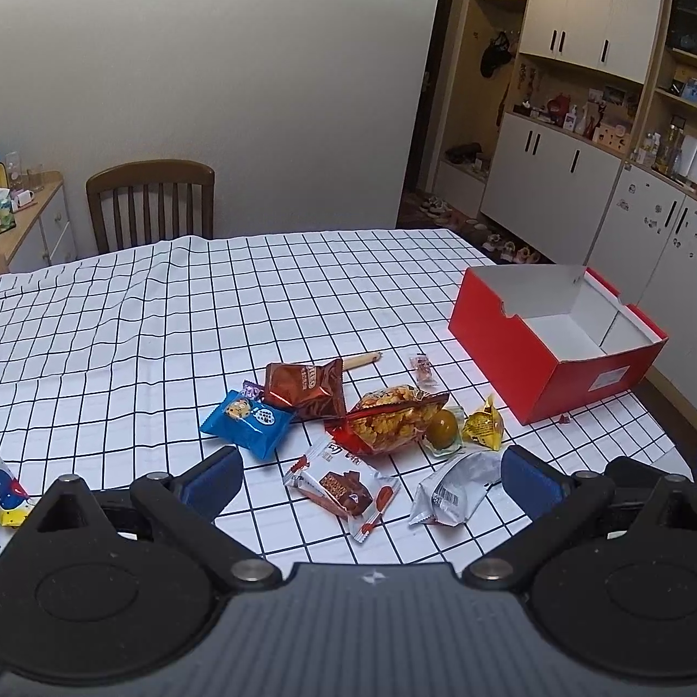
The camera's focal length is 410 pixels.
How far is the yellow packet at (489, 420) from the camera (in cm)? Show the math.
Actual size ~ 3.9 cm
Opposite edges: (469, 415), (504, 425)
Apparent size = sqrt((504 - 469)**2 + (425 - 415)**2) = 36 px
Distance from the camera = focal length * actual size / apparent size = 410 * 3.9 / 36 = 44.4 cm
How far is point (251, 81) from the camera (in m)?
1.01
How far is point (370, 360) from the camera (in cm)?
51.4
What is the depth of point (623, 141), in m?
1.72
